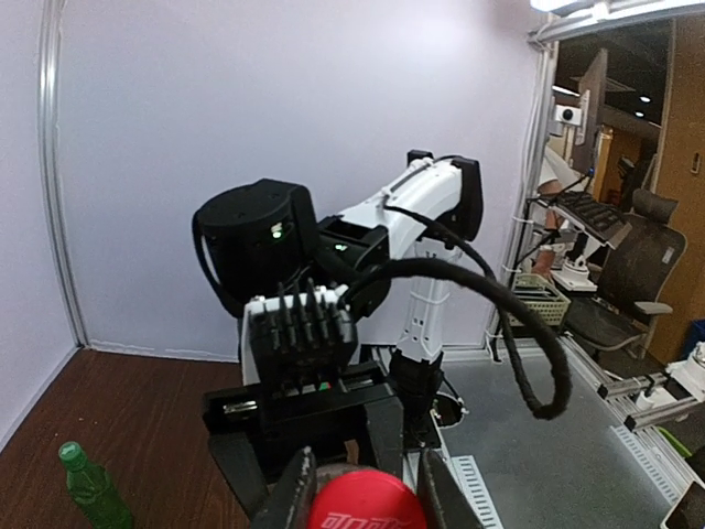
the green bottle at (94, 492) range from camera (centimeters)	30
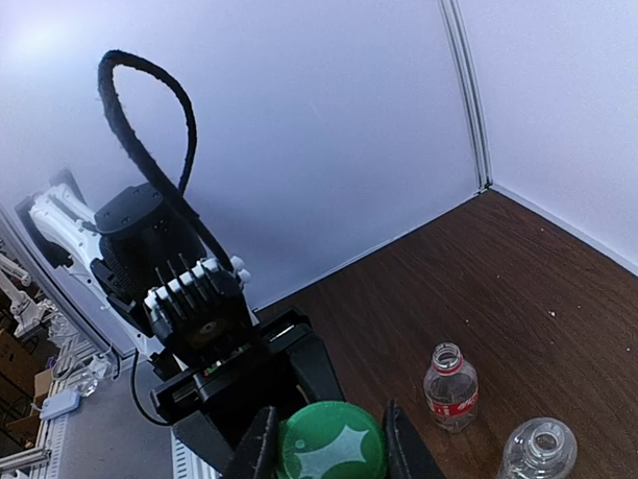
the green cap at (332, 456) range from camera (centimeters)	8
